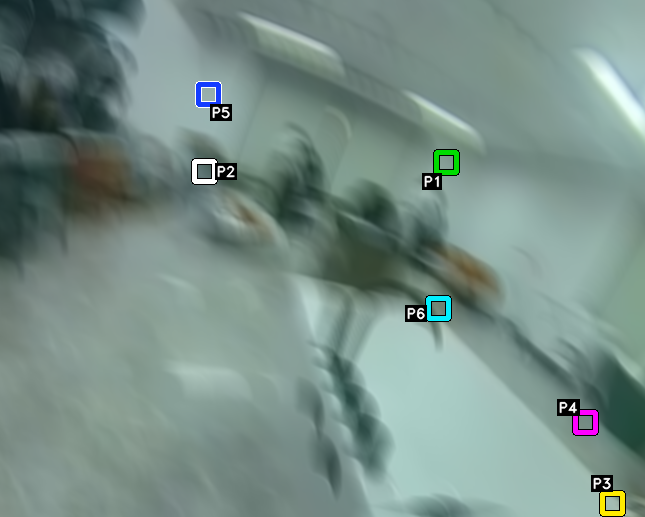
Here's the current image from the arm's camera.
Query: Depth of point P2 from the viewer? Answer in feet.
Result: 18.5
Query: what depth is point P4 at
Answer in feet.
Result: 6.1
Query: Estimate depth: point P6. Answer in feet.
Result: 12.6
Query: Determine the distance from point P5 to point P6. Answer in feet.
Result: 17.4
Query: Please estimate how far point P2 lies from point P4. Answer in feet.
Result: 21.0
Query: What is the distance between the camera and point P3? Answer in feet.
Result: 1.4
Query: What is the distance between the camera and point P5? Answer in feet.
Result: 18.8
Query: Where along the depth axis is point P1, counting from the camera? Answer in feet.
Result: 20.5
